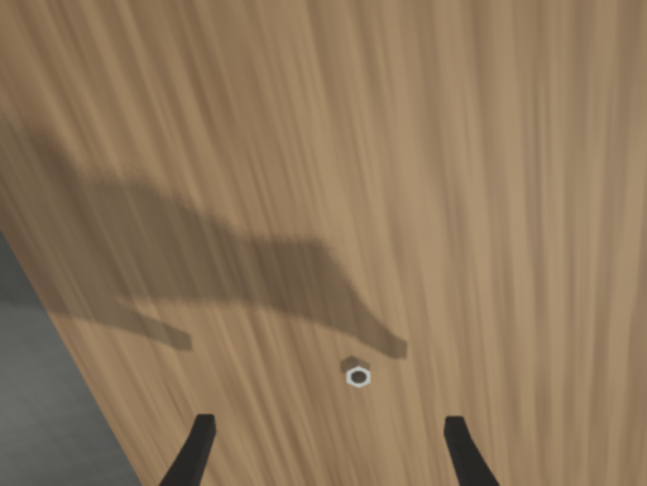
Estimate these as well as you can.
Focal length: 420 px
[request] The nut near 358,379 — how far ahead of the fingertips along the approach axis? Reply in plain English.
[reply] Approx. 2.9 centimeters.
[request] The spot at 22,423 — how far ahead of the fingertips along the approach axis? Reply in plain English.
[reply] Approx. 3.9 centimeters.
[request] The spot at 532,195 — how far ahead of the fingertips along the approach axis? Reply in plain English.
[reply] Approx. 2.8 centimeters.
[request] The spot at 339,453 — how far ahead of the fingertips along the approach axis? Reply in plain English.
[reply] Approx. 3.3 centimeters.
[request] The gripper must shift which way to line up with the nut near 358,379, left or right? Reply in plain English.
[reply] Right, that's it.
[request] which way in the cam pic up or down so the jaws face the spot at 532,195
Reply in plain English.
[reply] Up, in its own frame.
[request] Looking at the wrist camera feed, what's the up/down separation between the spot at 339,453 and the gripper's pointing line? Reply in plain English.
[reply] 5.1 centimeters down in the tool frame.
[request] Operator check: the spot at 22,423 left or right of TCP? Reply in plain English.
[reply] Left, I think.
